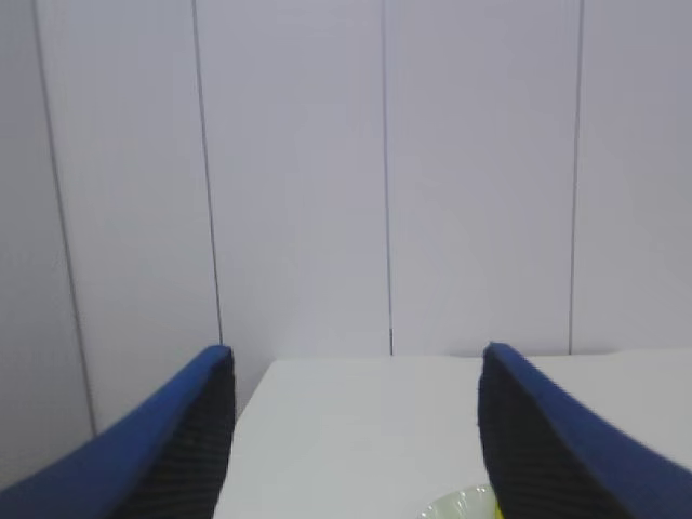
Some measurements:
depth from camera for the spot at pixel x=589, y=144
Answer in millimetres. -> 1117 mm
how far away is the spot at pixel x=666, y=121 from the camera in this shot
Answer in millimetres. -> 1098 mm
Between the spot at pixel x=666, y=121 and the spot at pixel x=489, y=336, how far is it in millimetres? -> 579 mm
